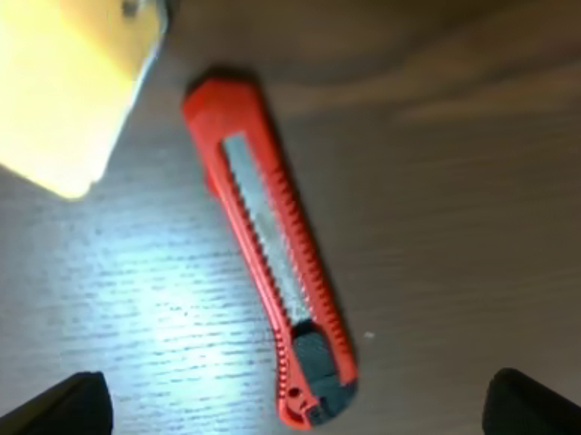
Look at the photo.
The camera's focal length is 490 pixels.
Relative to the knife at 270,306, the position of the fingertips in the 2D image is lower.
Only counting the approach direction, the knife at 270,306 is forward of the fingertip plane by 9.0 centimeters.
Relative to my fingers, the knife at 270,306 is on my left.
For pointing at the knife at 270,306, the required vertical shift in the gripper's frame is down.
